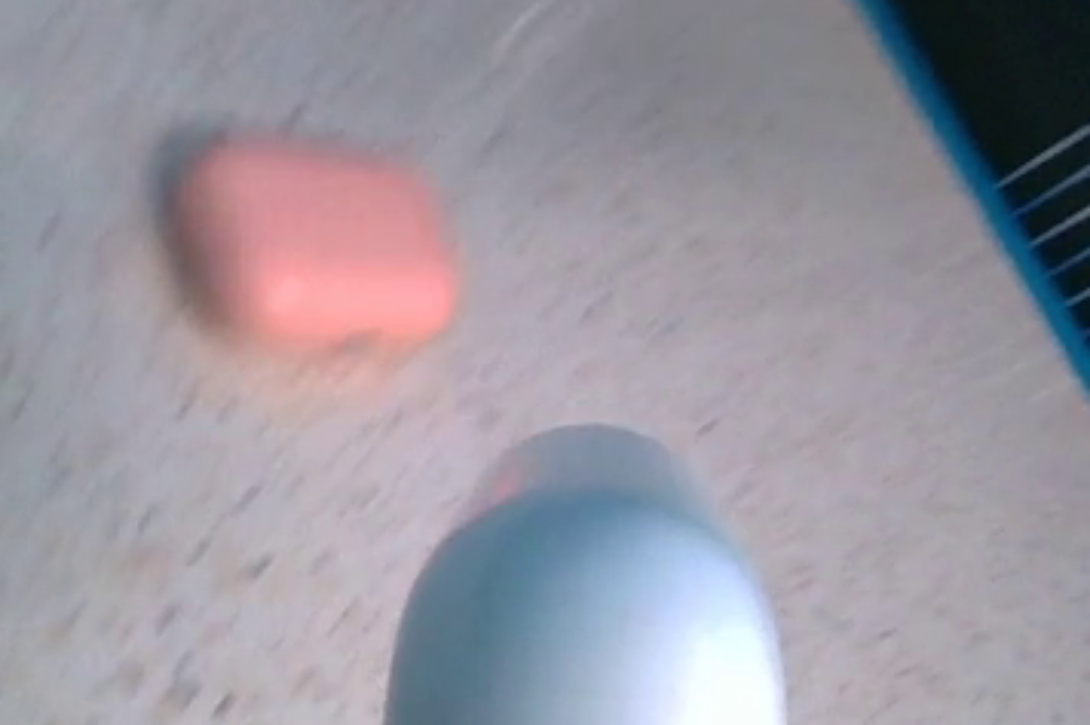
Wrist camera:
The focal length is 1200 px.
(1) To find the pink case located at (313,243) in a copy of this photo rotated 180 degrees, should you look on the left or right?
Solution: right
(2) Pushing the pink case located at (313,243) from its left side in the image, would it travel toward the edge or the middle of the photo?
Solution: the middle
